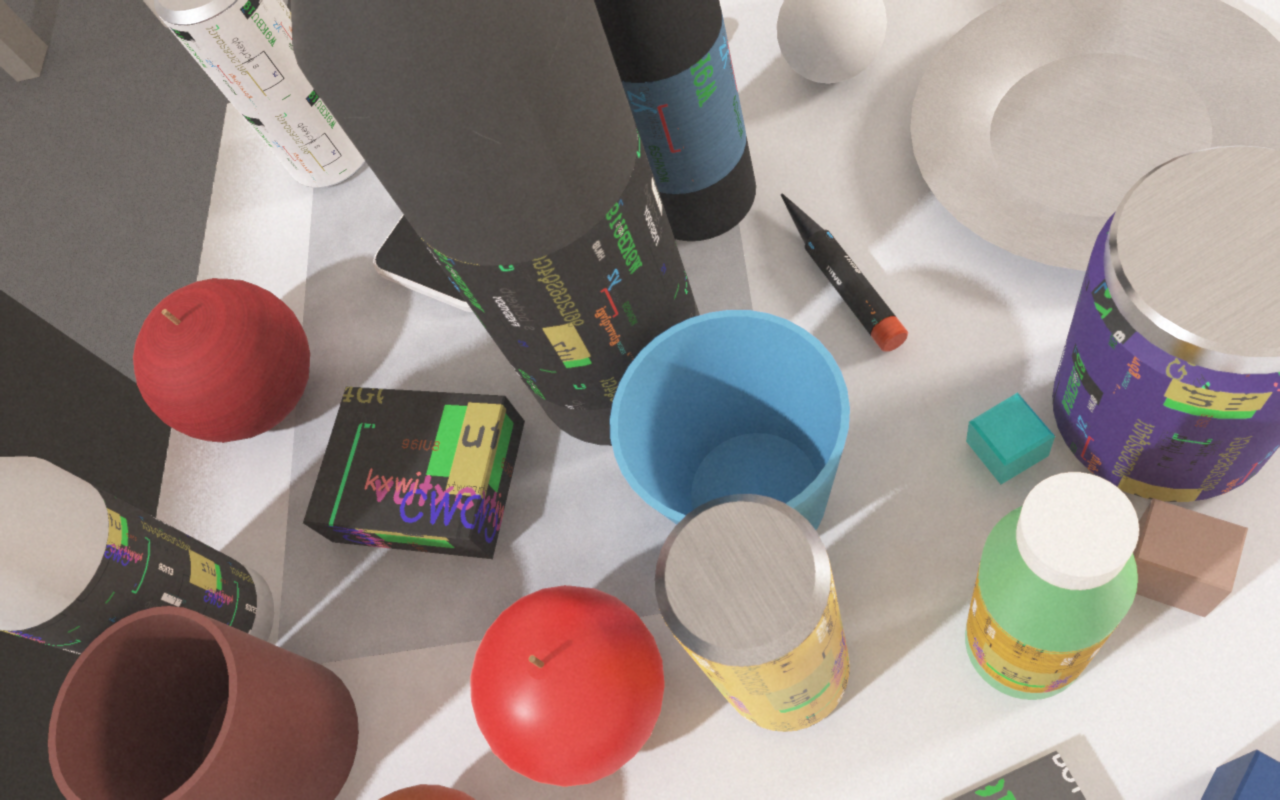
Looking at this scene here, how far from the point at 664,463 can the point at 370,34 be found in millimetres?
219

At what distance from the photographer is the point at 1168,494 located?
40.4 cm

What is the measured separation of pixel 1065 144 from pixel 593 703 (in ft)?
1.13

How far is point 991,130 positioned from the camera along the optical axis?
0.51 meters

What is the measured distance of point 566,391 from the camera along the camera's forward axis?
1.424 feet

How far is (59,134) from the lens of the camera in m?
2.13

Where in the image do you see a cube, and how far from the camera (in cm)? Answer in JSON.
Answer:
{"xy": [1009, 438], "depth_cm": 41.8}

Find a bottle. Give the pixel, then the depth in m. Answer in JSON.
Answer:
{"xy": [1052, 585], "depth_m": 0.293}

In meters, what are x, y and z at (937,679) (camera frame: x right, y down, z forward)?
(0.118, 0.111, 0.406)

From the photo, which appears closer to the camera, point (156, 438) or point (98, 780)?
point (98, 780)

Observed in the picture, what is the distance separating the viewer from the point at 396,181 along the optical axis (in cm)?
31.7

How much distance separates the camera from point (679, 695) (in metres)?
0.43

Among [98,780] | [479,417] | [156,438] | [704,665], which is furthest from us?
[156,438]

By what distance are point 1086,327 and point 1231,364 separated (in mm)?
55

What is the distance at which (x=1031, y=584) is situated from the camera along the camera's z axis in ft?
0.98

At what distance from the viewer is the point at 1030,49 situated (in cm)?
51.9

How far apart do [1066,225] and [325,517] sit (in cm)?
36.4

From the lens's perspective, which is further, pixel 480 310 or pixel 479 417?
pixel 479 417

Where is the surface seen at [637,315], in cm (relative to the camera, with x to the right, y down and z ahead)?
(-0.1, -3.3, 39.9)
